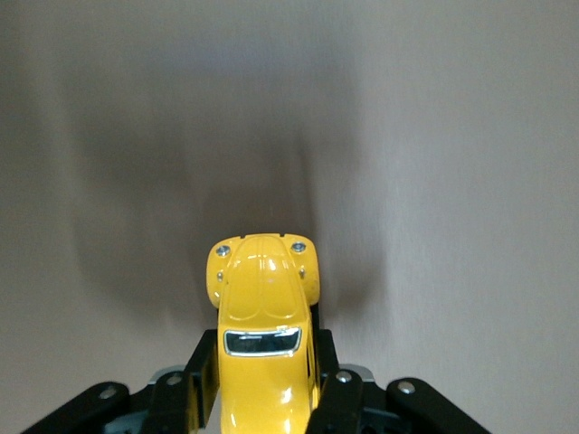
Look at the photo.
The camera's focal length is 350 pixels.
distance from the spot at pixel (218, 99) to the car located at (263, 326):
9.4cm
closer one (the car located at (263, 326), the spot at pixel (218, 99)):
the car located at (263, 326)
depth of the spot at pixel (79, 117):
15.1cm
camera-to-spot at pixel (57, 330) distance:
16.2cm
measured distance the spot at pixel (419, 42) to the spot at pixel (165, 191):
12.4cm
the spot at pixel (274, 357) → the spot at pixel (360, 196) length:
7.4cm
